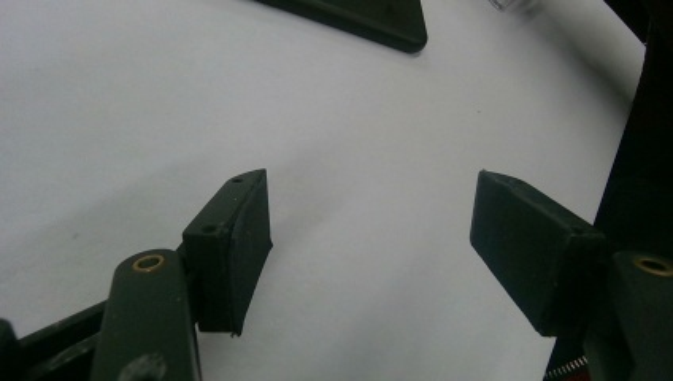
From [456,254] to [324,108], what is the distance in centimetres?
10.2

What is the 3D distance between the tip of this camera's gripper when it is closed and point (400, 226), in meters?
0.065

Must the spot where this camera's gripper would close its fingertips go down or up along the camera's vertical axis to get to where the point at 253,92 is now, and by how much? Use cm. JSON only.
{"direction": "up", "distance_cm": 4.9}

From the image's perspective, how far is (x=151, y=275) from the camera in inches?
2.54

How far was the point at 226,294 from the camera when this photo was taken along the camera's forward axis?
7.1 cm

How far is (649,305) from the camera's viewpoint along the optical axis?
0.182 ft

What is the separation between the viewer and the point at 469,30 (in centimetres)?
27.1

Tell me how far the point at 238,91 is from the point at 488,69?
195 mm

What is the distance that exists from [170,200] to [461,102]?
0.189 meters

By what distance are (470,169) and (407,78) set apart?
0.225 feet

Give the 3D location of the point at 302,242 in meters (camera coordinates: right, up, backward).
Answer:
(-0.015, -0.022, -0.147)

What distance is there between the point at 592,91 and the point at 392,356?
1.082 ft

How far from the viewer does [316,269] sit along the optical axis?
145 mm

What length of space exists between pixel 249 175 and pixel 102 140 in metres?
0.070

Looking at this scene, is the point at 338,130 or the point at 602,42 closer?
the point at 338,130

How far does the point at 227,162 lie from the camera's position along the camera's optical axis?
0.146m

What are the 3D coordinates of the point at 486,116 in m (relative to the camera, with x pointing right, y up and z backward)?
(0.103, 0.051, -0.237)

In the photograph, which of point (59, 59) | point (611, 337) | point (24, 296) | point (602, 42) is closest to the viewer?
point (611, 337)

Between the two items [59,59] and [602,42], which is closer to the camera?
[59,59]

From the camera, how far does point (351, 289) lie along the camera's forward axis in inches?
5.83

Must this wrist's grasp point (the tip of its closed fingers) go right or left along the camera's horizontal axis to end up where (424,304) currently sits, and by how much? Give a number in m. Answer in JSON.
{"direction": "right", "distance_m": 0.031}

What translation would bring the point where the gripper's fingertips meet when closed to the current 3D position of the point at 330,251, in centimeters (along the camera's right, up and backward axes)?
(-1.2, -2.5, -3.9)

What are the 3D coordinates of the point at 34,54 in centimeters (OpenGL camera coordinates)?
(-11.4, 5.1, -12.9)

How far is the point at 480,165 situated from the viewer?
21.5 centimetres

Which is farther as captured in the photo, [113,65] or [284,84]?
[284,84]

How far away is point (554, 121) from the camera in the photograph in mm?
274

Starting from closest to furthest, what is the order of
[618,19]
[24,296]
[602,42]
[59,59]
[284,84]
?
[24,296] < [59,59] < [284,84] < [602,42] < [618,19]
